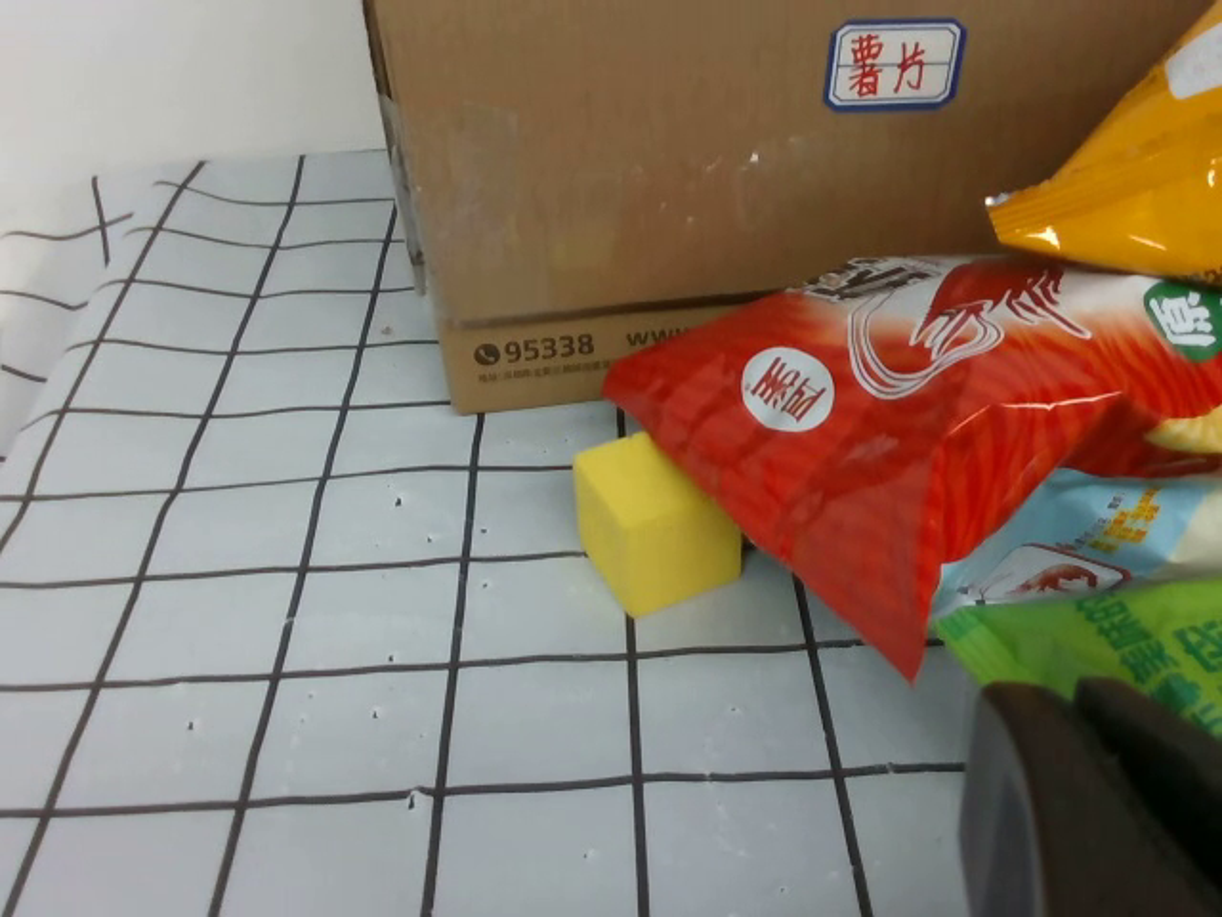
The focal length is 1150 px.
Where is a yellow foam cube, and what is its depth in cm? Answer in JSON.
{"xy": [663, 545], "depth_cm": 29.4}
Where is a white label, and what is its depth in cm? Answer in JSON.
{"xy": [787, 383], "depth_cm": 27.3}
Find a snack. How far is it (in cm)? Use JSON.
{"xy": [881, 415], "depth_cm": 24.4}
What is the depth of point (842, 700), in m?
0.283
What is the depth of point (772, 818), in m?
0.259
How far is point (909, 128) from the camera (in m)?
0.333
